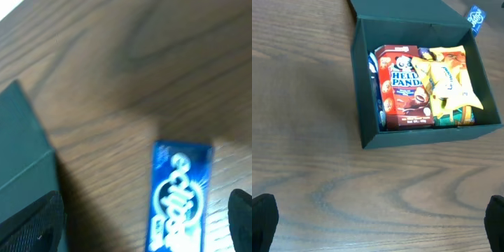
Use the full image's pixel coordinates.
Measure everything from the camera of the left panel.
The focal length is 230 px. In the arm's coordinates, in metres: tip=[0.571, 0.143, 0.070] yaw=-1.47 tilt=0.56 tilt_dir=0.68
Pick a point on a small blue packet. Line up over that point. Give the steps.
Small blue packet: pixel (179, 196)
Where the gripper would land: (169, 182)
Gap right in the image ≈ 0.006 m
Gap up in the image ≈ -0.008 m
Image right, in the arm's axes = (cos(yaw), sin(yaw)) = (cos(-1.47), sin(-1.47)) = (0.101, -0.995)
Image up, in the arm's axes = (-sin(yaw), cos(yaw)) = (0.995, 0.101)
Move = gap right × image right + gap up × image up = 0.006 × (0.101, -0.995) + (-0.008) × (0.995, 0.101) = (-0.007, -0.007) m
Target = tip + move = (0.571, 0.143) + (-0.007, -0.007) = (0.564, 0.136) m
Distance to move = √((-0.007)² + (-0.007)²) = 0.010 m
Lined up before moving (within 0.02 m)? 0.010 < 0.02, so yes
